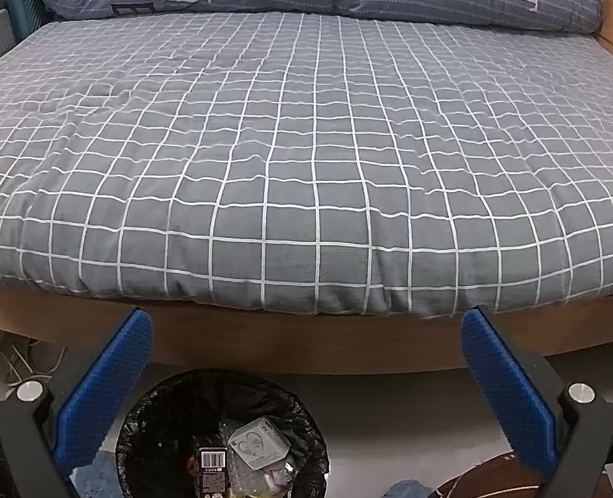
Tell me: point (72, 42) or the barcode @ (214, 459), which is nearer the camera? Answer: the barcode @ (214, 459)
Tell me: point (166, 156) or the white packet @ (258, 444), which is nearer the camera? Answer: point (166, 156)
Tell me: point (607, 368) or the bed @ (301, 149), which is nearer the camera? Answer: the bed @ (301, 149)
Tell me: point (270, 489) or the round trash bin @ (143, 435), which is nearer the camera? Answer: the round trash bin @ (143, 435)
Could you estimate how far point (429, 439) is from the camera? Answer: 26.7 inches
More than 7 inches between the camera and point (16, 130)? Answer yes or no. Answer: yes
